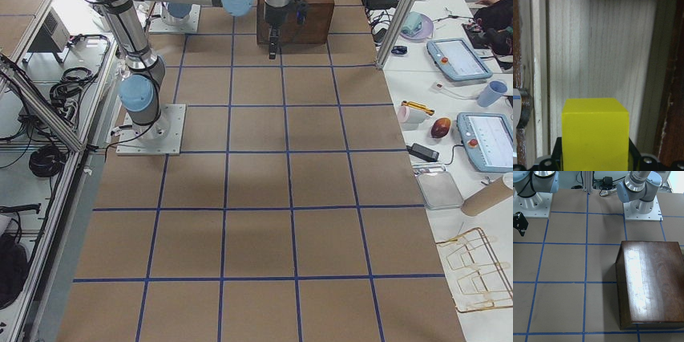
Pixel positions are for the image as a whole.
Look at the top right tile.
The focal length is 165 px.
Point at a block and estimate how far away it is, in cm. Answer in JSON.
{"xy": [595, 135], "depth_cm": 13.2}
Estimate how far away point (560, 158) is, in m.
0.123
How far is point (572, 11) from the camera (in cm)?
20.2
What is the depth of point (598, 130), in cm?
13.2
